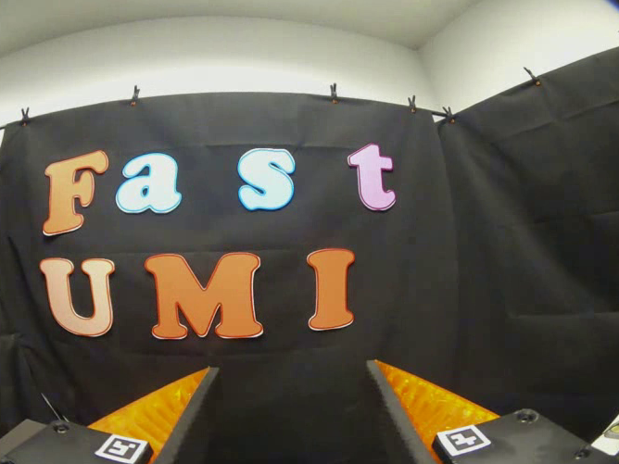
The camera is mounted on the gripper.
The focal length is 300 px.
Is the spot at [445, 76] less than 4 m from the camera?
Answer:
yes
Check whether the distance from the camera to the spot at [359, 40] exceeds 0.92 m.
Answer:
yes
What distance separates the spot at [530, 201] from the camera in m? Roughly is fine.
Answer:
around 0.94 m
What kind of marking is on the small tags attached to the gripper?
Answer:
Black and white square marker patterns
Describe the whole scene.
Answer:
Large cut-out letters in several colours are fixed to a dark cloth backdrop hung with clips below a pale wall. They spell out two words, one above the other. The two fingers of a gripper reach in from the bottom of the view.
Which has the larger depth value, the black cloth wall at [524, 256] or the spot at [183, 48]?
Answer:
the spot at [183, 48]
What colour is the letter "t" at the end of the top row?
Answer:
Light purple or pink
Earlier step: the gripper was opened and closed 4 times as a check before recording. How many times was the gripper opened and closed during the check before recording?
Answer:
It was opened and closed 4 times.
